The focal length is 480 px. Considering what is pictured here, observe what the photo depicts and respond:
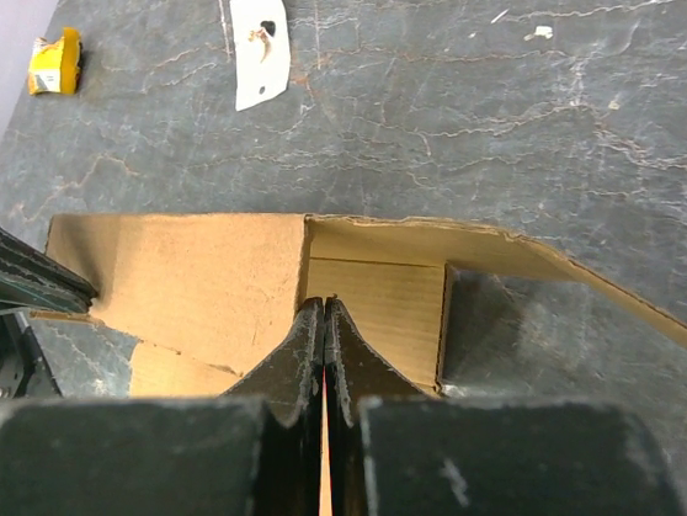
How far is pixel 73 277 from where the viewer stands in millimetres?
201

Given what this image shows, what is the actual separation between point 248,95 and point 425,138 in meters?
0.14

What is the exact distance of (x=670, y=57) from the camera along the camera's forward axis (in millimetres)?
170

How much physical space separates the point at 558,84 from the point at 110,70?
0.41m

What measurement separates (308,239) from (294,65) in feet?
0.59

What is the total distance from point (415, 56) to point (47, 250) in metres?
0.21

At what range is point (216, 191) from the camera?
1.009ft

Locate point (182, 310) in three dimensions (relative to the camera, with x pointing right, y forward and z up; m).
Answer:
(-0.057, 0.169, -0.019)

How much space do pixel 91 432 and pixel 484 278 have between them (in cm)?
17.7

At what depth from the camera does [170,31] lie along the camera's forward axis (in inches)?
15.13

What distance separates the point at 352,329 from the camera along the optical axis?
116mm

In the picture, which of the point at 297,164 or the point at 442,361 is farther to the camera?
the point at 297,164

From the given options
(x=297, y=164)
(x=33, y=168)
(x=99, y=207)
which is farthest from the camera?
(x=33, y=168)

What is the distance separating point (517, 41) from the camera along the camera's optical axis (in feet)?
0.67

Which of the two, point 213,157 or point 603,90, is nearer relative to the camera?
point 603,90

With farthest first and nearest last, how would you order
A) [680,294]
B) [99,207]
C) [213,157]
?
[99,207]
[213,157]
[680,294]

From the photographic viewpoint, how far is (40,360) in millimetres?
410

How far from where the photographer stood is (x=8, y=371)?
421 millimetres

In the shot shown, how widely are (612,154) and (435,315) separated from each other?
0.09m

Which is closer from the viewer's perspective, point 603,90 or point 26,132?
point 603,90

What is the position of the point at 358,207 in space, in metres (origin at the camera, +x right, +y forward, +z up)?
(0.007, 0.238, 0.025)

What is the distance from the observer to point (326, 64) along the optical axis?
0.27 metres

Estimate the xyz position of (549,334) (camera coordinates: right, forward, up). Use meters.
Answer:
(0.075, 0.176, -0.028)
